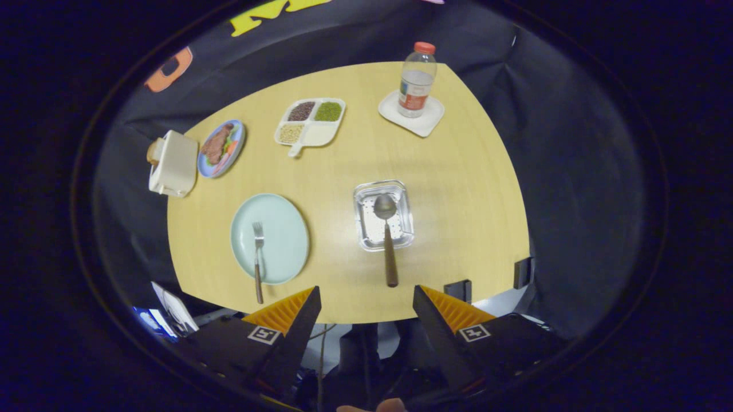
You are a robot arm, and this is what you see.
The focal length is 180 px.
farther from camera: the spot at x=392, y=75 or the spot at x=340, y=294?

The spot at x=392, y=75.

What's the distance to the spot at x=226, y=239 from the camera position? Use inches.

14.1 inches.

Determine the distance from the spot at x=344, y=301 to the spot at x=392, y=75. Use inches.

26.6 inches.

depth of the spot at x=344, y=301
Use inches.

12.7 inches.

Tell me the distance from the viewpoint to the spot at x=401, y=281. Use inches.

12.6 inches.

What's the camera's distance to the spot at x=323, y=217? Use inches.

13.7 inches.

